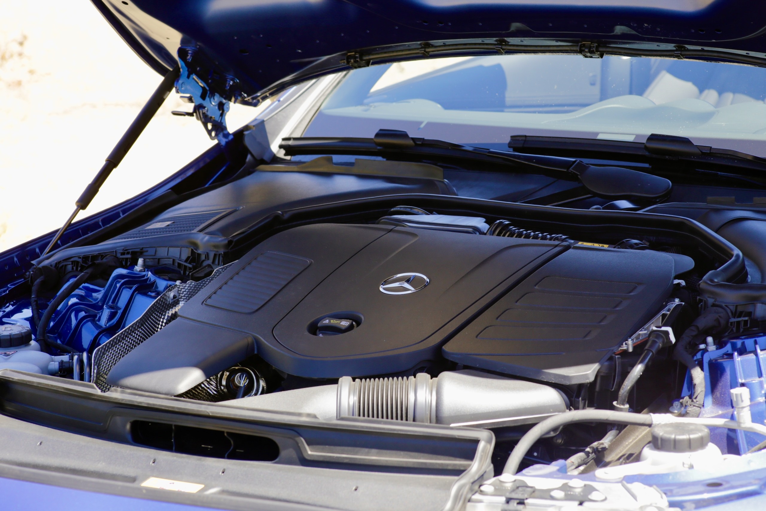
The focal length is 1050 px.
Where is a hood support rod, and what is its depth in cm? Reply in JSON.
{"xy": [119, 150], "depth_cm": 189.3}
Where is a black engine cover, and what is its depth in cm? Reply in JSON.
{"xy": [413, 327], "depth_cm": 137.9}
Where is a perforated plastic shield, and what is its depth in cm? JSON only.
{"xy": [145, 326], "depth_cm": 153.9}
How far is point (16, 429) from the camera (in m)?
1.356
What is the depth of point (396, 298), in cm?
143.3
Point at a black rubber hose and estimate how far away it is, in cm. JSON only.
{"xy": [571, 421], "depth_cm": 122.5}
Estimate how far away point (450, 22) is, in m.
1.648
